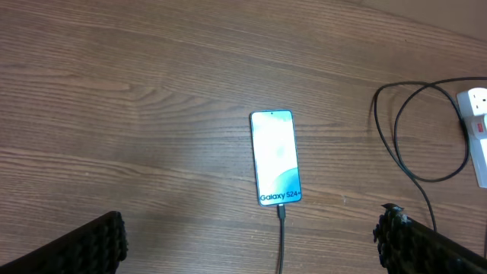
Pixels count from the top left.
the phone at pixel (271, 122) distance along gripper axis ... 31.9cm.
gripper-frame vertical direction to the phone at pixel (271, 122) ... Down.
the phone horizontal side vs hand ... Right.
